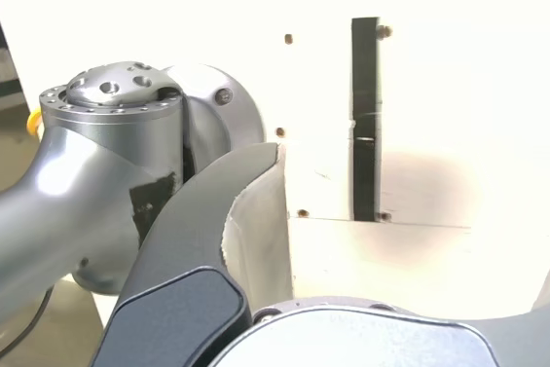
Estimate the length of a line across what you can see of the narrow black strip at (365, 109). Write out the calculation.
True size ≈ 14.8 cm
Edges: (365, 18), (366, 220)
Size in pixels = √((366 − 365)² + (220 − 18)²) = 202 px
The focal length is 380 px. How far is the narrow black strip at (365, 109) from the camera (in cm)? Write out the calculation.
Distance from the camera = focal length × true size ÷ size in pixels = 380 × 14.8 ÷ 202 = 27.8 cm
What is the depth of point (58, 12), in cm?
28.7
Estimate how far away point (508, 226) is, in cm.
27.7
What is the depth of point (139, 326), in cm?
6.6
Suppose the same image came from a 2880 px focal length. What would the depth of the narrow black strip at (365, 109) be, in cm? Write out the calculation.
Distance from the camera = focal length × true size ÷ size in pixels = 2880 × 14.8 ÷ 202 = 211.0 cm
